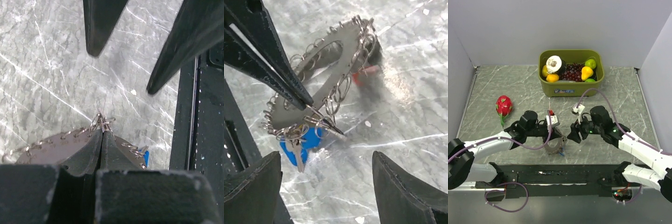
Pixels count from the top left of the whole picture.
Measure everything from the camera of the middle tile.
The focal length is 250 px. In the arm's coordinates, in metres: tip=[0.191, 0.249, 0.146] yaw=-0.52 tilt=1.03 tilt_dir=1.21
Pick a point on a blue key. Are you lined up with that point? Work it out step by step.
Blue key: pixel (311, 138)
Spot straight below the gripper: (362, 158)
Offset right in the picture ≈ -0.053 m
Offset up in the picture ≈ 0.022 m
Picture right, in the arm's axes = (cos(yaw), sin(yaw)) = (cos(-0.52), sin(-0.52)) = (0.868, -0.497)
Picture up, in the arm's axes = (-sin(yaw), cos(yaw)) = (0.497, 0.868)
Move = offset right · picture right + offset up · picture up = -0.053 · (0.868, -0.497) + 0.022 · (0.497, 0.868) = (-0.035, 0.045) m
Target = tip + move = (0.191, 0.249) + (-0.035, 0.045) = (0.156, 0.294) m
Length of the move = √((-0.035)² + 0.045²) = 0.057 m
Lined up (within 0.02 m)? 0.057 ≥ 0.02, so no
